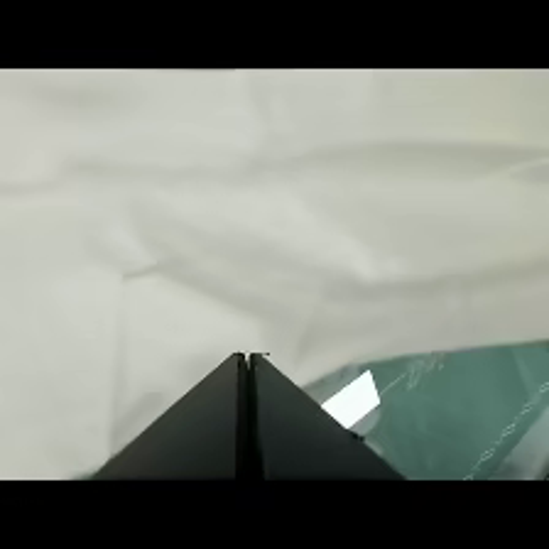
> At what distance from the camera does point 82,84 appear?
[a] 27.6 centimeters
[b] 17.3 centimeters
a
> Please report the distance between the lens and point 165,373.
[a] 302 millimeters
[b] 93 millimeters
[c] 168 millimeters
a
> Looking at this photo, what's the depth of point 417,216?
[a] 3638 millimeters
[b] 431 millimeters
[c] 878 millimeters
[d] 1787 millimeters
b
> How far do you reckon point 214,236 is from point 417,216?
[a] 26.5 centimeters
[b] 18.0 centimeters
b
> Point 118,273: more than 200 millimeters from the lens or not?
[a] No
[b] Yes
b
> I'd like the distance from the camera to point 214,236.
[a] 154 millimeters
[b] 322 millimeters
b
